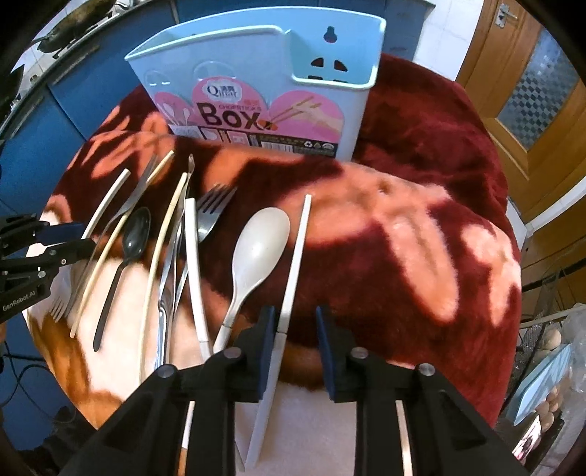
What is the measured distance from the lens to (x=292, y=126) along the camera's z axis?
14.0 cm

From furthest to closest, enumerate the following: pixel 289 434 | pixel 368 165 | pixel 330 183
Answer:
pixel 368 165
pixel 330 183
pixel 289 434

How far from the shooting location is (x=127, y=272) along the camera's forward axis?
132mm

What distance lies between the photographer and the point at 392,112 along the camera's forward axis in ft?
0.60

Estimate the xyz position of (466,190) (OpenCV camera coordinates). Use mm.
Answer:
(164, -61, 161)

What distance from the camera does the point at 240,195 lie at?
15.0 centimetres

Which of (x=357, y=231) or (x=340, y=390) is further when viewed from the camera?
(x=357, y=231)

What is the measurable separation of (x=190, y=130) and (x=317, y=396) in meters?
0.23

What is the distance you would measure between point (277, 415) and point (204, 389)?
0.07 m

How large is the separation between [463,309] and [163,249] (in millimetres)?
210

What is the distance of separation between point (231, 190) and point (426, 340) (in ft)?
0.54

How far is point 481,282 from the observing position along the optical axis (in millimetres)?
122

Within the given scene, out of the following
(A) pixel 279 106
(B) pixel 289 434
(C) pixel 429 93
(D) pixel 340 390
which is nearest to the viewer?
(D) pixel 340 390

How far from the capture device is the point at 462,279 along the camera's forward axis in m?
0.12

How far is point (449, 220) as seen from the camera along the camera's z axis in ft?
0.45

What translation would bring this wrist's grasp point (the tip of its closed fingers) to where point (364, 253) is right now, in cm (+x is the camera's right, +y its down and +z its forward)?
(4.2, -3.7, 0.4)

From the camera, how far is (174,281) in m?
0.12

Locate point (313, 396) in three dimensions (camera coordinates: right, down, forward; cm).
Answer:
(1.1, 7.8, 10.5)

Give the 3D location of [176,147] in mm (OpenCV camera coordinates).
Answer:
(-109, -100, 172)

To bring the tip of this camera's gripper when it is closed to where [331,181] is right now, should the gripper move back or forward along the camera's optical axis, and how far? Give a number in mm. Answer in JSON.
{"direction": "forward", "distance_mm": 21}

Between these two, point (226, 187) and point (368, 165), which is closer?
point (226, 187)

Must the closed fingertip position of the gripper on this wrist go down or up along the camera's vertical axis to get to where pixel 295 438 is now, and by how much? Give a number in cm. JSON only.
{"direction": "down", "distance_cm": 6.8}

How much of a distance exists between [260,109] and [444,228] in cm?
15.4

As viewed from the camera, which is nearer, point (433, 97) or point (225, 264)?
point (225, 264)

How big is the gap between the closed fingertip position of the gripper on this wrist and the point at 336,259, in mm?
41

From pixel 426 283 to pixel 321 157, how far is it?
11.8 cm

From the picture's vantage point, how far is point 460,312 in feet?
0.38
